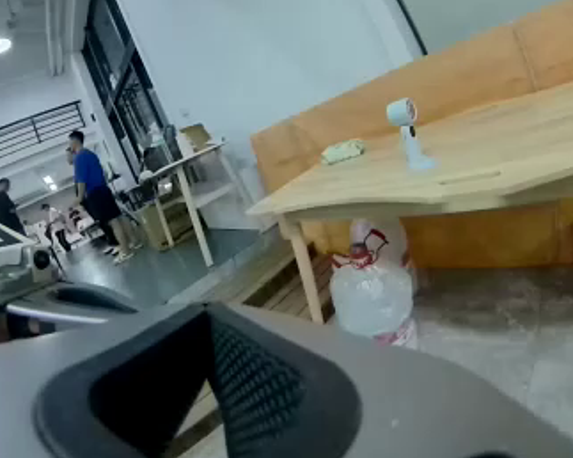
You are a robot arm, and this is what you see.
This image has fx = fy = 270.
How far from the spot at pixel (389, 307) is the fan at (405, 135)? Roughly 0.52 m
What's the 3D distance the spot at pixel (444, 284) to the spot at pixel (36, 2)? Roughly 7.09 m
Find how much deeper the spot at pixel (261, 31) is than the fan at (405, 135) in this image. Roughly 0.73 m
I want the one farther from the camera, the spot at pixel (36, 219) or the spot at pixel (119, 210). The spot at pixel (36, 219)
